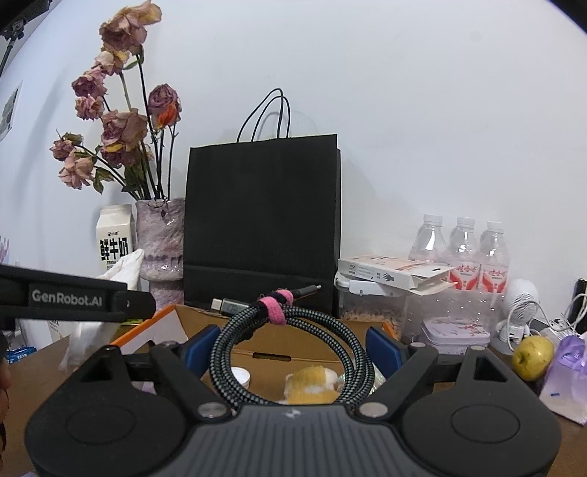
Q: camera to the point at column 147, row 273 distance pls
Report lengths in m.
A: The point at column 147, row 273 sits about 0.441 meters away.
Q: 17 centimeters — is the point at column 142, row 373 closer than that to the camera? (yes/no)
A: yes
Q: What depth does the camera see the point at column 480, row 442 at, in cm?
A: Looks like 3.4 centimeters.
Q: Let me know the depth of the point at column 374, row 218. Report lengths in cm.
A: That's 46.2 centimeters.
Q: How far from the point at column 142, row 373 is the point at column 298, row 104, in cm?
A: Close to 50.1 centimeters.
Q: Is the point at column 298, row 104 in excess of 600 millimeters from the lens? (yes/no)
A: no
